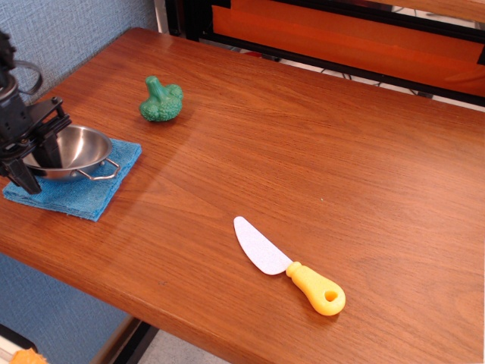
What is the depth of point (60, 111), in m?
0.43
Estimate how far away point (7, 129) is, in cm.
37.9
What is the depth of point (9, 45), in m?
0.37
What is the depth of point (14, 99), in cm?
37.4
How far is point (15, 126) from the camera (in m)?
0.39
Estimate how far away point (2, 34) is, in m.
0.36
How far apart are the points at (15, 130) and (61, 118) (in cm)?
5.3
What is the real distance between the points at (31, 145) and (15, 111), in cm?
4.3
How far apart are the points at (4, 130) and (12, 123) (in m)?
0.008
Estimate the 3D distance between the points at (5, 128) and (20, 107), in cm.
2.1
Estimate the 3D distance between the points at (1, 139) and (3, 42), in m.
0.08
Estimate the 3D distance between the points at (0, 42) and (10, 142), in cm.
8.4
